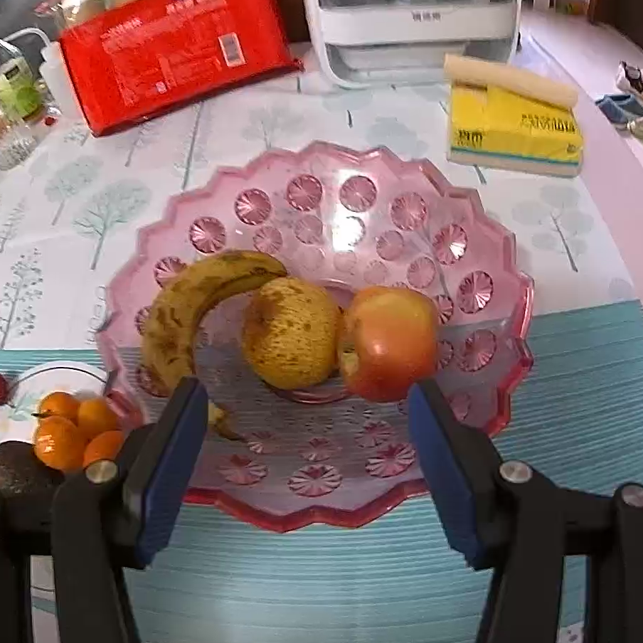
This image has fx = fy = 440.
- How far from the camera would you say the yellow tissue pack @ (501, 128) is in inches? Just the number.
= 14.0
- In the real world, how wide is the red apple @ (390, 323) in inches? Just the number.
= 2.2
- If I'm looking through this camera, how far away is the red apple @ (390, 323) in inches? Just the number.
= 9.1
